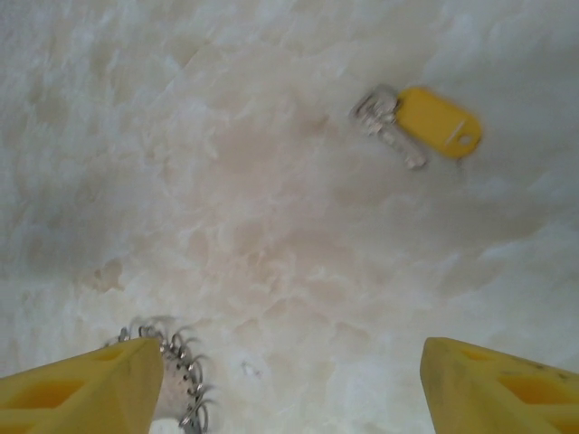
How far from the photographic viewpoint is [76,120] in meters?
0.363

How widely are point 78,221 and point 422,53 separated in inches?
12.76

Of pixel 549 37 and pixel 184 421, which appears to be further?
pixel 184 421

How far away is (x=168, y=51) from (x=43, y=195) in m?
0.216

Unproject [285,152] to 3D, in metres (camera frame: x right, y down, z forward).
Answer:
(-0.003, -0.043, 0.223)

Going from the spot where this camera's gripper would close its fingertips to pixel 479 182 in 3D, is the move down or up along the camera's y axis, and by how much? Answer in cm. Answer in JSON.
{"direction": "up", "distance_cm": 5.3}

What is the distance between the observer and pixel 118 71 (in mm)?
333

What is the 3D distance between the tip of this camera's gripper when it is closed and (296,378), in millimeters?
119

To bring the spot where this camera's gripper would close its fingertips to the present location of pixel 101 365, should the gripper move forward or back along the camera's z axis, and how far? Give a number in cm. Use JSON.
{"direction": "back", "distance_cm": 1.9}

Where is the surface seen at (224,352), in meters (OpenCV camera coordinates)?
(-0.042, 0.084, 0.228)

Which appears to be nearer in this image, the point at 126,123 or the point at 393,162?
the point at 393,162

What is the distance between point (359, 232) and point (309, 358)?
75mm

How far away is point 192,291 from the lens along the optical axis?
9.81 inches

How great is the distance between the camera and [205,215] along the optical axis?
0.824 ft

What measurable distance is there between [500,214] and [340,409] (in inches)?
4.90

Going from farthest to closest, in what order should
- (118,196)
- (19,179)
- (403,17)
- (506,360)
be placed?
(19,179) > (118,196) > (403,17) > (506,360)

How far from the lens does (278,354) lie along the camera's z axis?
208 millimetres

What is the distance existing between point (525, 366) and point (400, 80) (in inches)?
6.20

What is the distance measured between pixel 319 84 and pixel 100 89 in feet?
0.804

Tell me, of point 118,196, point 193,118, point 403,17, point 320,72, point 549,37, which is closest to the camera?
point 549,37

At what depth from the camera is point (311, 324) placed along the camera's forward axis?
19.9 centimetres

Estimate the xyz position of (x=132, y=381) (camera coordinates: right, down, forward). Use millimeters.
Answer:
(-35, 36, 79)

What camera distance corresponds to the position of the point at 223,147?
0.250 meters

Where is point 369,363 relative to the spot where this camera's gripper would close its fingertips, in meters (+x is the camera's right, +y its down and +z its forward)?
(0.040, 0.037, 0.086)

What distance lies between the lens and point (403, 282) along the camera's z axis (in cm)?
17.6

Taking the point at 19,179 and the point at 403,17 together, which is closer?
the point at 403,17

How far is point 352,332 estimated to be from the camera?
18.6cm
